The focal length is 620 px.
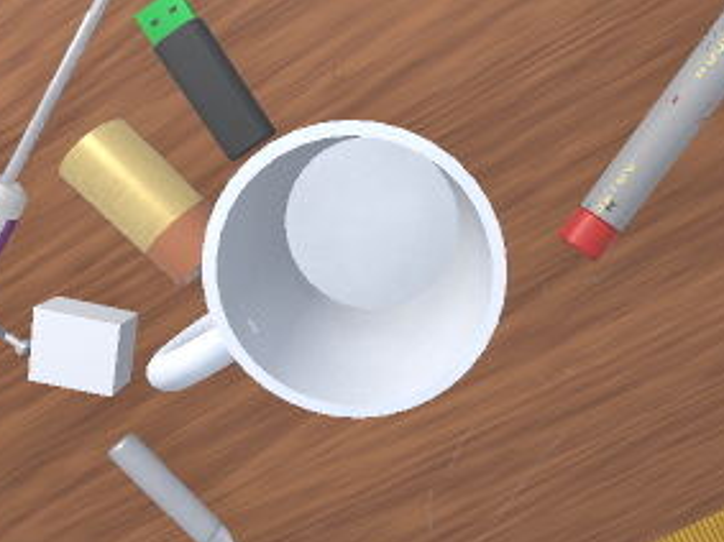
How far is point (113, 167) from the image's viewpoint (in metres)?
0.194

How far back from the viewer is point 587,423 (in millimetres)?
228

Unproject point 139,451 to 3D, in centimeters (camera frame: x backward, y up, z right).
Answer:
(-23.2, -6.8, -8.2)

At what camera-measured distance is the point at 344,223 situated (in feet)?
0.702

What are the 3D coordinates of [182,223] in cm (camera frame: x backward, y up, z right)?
(-19.7, 1.4, -5.5)

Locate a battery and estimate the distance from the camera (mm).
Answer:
(141,198), 195 mm

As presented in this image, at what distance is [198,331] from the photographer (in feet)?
0.624

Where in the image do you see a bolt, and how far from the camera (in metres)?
[11,338], 0.230 metres

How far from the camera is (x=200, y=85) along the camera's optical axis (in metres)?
0.201

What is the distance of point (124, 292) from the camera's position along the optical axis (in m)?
0.228

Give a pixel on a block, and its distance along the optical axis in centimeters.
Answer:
[83, 346], 21.7 centimeters

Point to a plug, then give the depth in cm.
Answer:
(205, 75), 20.0 cm

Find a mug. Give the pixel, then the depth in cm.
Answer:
(346, 272), 21.7 cm

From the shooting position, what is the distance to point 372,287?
21.8 centimetres

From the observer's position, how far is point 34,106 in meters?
0.217

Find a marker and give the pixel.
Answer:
[692, 98]
